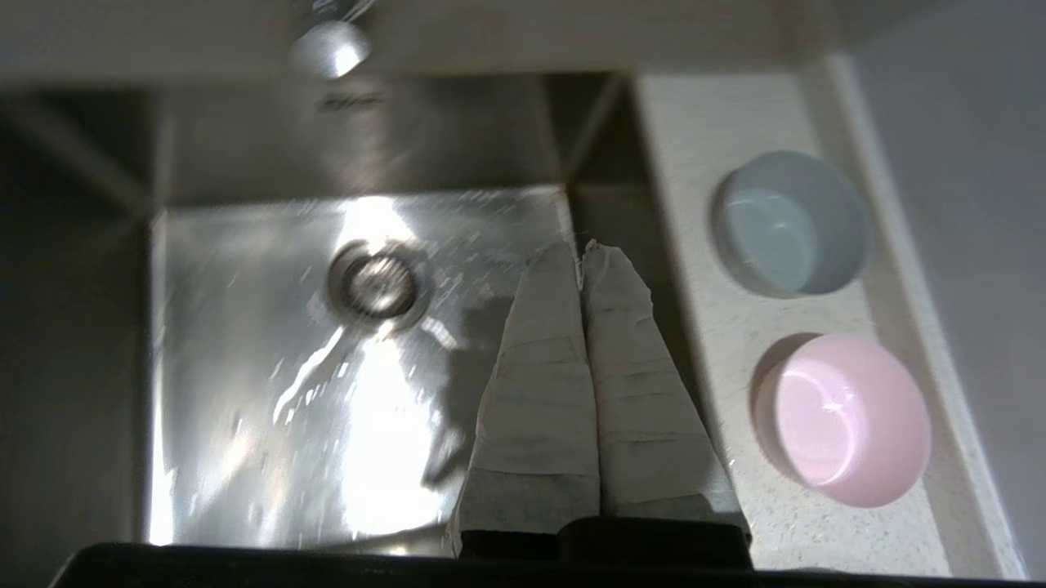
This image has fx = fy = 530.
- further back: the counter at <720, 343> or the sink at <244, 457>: sink
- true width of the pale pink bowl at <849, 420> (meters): 0.12
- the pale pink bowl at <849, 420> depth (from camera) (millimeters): 419
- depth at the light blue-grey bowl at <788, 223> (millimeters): 462
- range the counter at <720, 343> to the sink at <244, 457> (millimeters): 481
